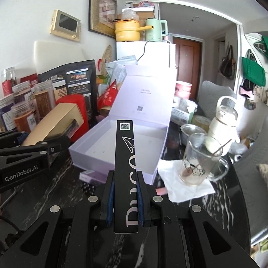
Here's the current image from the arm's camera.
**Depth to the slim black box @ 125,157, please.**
11.5 centimetres

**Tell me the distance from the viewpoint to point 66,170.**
30.3 centimetres

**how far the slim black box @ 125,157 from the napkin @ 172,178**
22.7 centimetres

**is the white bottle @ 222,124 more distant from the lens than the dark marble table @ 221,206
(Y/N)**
Y

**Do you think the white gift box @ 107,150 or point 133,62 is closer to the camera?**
the white gift box @ 107,150

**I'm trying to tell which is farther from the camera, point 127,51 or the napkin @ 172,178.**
point 127,51

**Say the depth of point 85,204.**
6.6 centimetres

